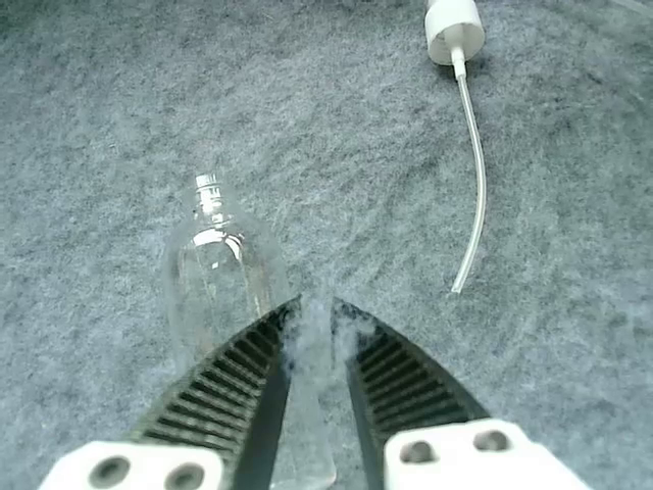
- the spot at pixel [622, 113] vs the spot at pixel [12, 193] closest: The spot at pixel [622, 113]
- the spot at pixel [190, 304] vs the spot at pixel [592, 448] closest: The spot at pixel [592, 448]
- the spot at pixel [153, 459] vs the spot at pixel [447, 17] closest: The spot at pixel [153, 459]
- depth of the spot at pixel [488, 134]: 7.4 inches
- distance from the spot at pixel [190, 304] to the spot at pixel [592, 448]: 5.9 inches
